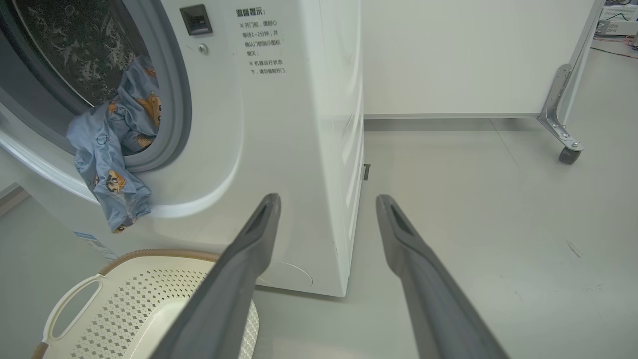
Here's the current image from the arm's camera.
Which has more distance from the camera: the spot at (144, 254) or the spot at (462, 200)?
the spot at (462, 200)

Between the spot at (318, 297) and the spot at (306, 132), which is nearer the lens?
the spot at (306, 132)

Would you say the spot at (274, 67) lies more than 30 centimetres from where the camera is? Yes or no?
no

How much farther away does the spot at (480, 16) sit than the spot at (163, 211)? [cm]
23.1 centimetres

